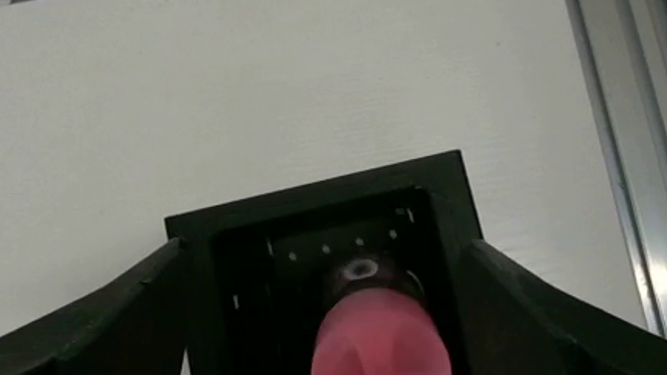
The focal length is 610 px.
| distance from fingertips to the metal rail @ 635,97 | 28.1 cm. |
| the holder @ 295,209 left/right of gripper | Left. |
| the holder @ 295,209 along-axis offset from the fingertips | 4.5 cm. |
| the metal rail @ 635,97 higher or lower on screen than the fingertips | Higher. |
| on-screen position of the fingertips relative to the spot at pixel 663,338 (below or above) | Above. |
